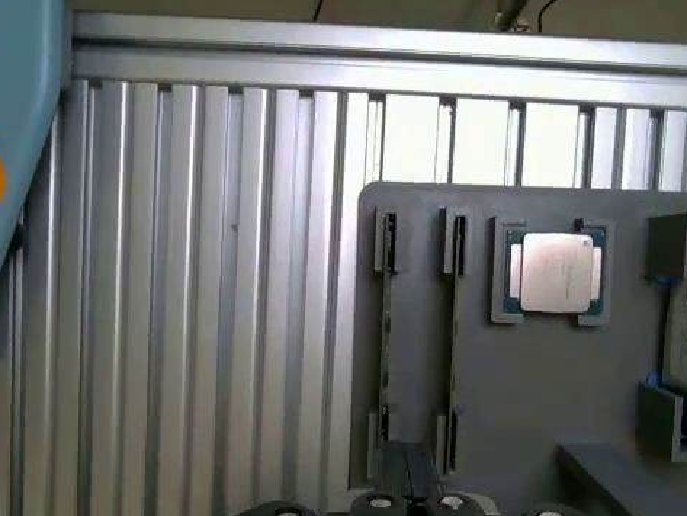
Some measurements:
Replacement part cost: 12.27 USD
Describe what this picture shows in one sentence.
A ribbed metal work surface has a dark grey fixture on its right side with narrow slots and a square silver chip, while part of a blue object shows at the upper left.
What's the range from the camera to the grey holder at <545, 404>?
It's about 314 mm away.
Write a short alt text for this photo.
A silver processor chip sits in a dark grey holder on a ribbed metal surface.
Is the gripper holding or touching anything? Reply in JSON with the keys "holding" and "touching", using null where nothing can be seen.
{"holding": null, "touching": null}
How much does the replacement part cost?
12.27 USD
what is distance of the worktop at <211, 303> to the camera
327 mm, roughly.
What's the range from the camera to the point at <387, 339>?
Around 314 mm.
